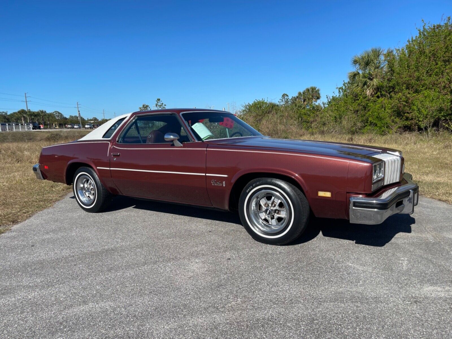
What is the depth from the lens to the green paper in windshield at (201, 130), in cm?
439.8
